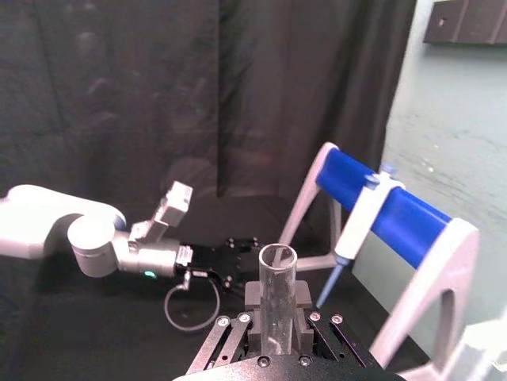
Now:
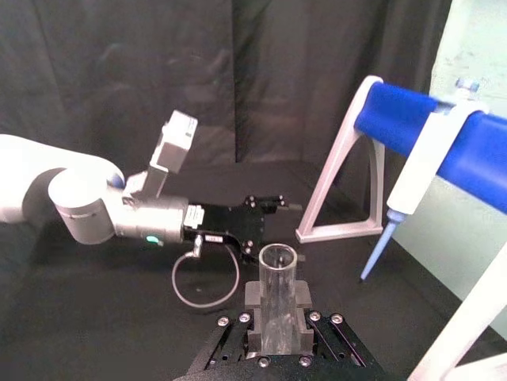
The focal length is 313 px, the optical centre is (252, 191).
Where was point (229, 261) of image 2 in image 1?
[211, 292]
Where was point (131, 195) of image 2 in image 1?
[135, 240]
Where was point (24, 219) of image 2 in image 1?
[43, 256]
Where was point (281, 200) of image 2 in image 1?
[255, 241]
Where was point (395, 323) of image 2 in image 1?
hidden
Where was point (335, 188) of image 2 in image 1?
[304, 224]
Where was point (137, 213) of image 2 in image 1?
[139, 253]
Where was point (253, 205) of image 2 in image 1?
[232, 245]
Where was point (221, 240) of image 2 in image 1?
[206, 275]
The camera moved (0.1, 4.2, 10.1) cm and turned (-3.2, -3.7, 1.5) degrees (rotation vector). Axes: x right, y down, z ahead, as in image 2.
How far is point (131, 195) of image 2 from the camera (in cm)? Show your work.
Match in image 1: (135, 240)
Lens distortion: small
Without the rotation = (135, 240) rotated by (3.2, 3.7, -1.5) degrees = (159, 224)
Parallax in y = 224 - 195 = 29 px
Pixels from centre = 224 - 191 = 33 px
Depth = (focal length * move down - pixels from centre * move ahead) / parallax = (313 * 4.2 - 33 * 10.1) / 29 = (1314.6 - 333.3) / 29 = 981.3 / 29 = 33.8 cm
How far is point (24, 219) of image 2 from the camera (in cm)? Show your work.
Match in image 1: (43, 256)
Lens distortion: small
Without the rotation = (43, 256) rotated by (3.2, 3.7, -1.5) degrees = (74, 241)
Parallax in x = 74 - 24 = 50 px
Pixels from centre = 74 - 252 = -178 px
Depth = (focal length * move right - pixels from centre * move ahead) / parallax = (313 * 0.1 - (-178) * 10.1) / 50 = (31.3 - (-1797.8)) / 50 = 1829.1 / 50 = 36.6 cm
